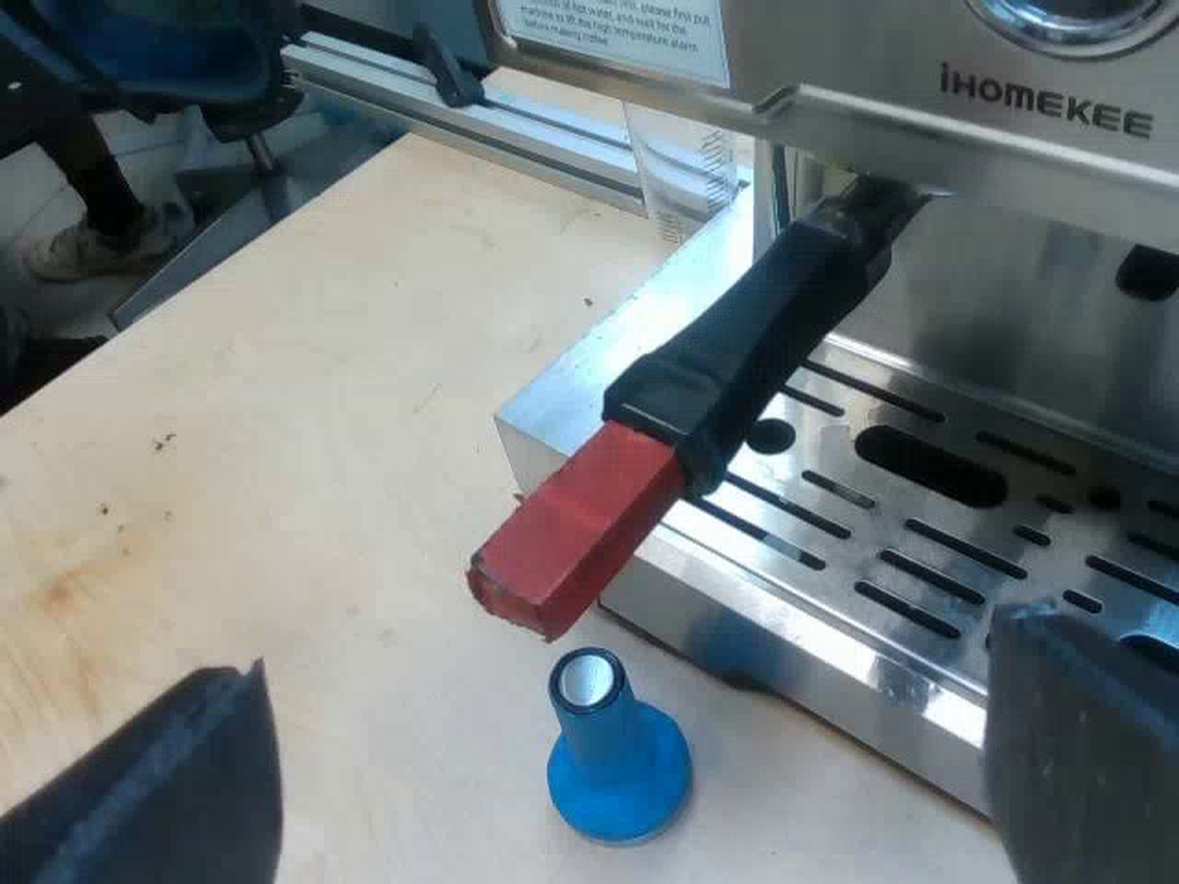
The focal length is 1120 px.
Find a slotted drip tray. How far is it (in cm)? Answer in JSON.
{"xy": [885, 553], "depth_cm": 37.8}
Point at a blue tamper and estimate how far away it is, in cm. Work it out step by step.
Position in the image: (616, 752)
Edges: (553, 744), (688, 744)
Span in pixels = 688 - 553 = 135 px
Actual span: about 4.7 cm
Distance = focal length * actual span / span in pixels = 1120 * 4.7 / 135 = 39.0 cm
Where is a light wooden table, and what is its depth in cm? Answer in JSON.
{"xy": [277, 442], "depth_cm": 55.4}
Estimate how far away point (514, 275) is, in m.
0.61
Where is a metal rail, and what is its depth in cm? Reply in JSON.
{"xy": [535, 115], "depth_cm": 66.2}
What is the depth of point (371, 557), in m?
0.49
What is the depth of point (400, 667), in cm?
45.1
